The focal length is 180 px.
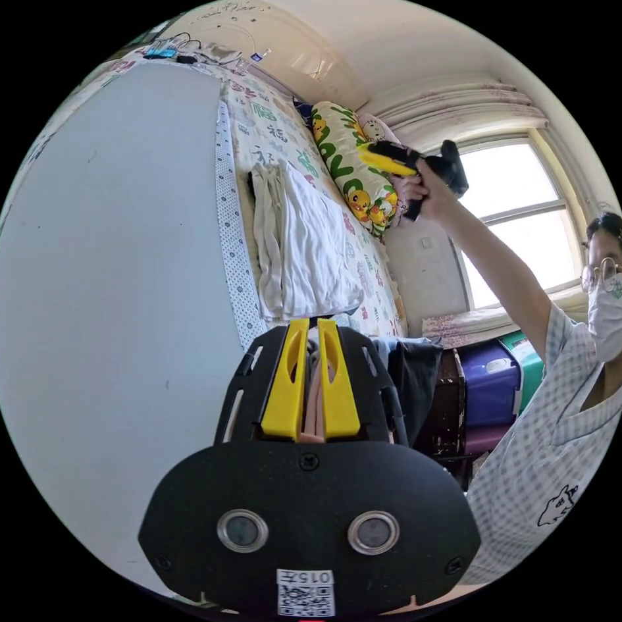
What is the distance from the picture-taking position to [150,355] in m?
0.13

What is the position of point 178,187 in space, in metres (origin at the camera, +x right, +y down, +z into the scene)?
(-0.189, -0.176, 0.186)

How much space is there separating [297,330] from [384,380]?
57 millimetres

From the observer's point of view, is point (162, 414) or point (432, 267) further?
point (432, 267)

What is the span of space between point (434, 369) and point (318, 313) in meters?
0.25

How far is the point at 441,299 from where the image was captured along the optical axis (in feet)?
3.36

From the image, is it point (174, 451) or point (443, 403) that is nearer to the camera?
point (174, 451)

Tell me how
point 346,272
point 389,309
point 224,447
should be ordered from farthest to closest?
point 389,309 → point 346,272 → point 224,447

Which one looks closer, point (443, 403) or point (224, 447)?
point (224, 447)

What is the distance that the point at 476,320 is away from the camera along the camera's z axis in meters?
0.81

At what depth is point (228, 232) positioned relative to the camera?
246 mm

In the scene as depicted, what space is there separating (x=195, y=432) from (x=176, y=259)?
0.19 m

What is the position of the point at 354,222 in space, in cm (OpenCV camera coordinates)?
(19.8, -40.7, 78.4)

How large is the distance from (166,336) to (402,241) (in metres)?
1.31

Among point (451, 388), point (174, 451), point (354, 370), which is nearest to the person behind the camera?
point (354, 370)

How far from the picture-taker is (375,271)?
829mm

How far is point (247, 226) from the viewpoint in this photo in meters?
0.28

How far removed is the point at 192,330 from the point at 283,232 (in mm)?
206

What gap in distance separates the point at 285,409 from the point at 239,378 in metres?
0.03

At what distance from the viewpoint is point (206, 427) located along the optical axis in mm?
151

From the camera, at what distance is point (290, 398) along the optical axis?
7.0cm

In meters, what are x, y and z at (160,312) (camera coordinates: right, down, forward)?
(-0.151, 0.000, 0.150)

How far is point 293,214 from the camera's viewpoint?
0.30 metres
